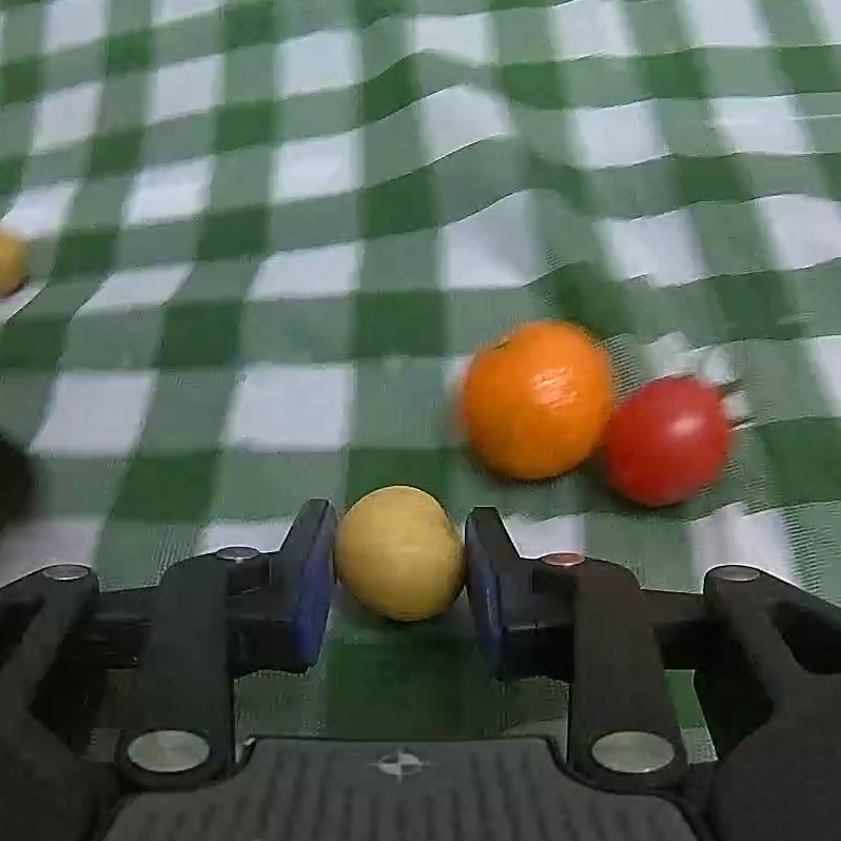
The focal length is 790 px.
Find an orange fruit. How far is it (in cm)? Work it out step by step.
Location: (536, 395)
Endpoints: (536, 321), (536, 478)
Apparent span = 478 - 321 = 157 px
Real span ≈ 3.8 cm
Distance from the camera = focal length * real span / apparent span = 790 * 3.8 / 157 = 19.1 cm
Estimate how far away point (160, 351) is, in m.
0.241
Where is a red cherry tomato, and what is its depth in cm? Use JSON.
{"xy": [665, 438], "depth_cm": 16.6}
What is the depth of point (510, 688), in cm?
14.3
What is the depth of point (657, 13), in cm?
30.2
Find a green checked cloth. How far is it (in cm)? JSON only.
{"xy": [777, 10], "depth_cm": 29.0}
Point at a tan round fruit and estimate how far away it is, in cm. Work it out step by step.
Location: (396, 543)
Endpoints: (367, 495), (428, 617)
Apparent span = sqrt((428 - 367)^2 + (617 - 495)^2) = 136 px
Real span ≈ 2.3 cm
Distance from the camera = focal length * real span / apparent span = 790 * 2.3 / 136 = 13.4 cm
